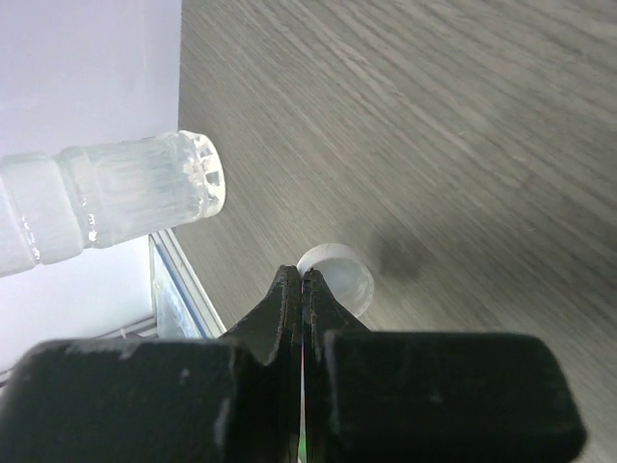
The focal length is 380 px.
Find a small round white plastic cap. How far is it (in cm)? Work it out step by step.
Location: (348, 277)
Opposite edges: (309, 250), (372, 296)
Span in the image = √((372 - 309)² + (296 - 250)²) = 78 px
True span ≈ 3.1 cm
Depth = focal length × true span / span in the image = 380 × 3.1 / 78 = 15.1 cm
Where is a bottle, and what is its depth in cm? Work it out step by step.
Location: (75, 200)
Opposite edges: (93, 146), (116, 243)
Span in the image = √((116 - 93)² + (243 - 146)²) = 100 px
True span ≈ 5.9 cm
Depth = focal length × true span / span in the image = 380 × 5.9 / 100 = 22.4 cm
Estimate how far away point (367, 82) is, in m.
0.14
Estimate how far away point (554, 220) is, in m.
0.10
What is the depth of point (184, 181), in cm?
24.6
